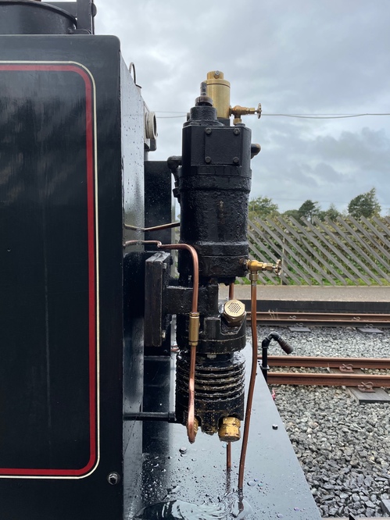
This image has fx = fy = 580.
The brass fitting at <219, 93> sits 152 cm from the camera.
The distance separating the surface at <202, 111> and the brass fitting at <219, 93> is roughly 14 cm.
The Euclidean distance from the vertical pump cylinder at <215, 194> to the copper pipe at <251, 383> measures 48 cm.
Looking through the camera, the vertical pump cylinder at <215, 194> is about 138 cm away.
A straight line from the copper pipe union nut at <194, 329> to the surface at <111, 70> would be 60 cm long.
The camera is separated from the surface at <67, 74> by 122 cm.
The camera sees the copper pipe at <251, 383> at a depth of 145 cm.
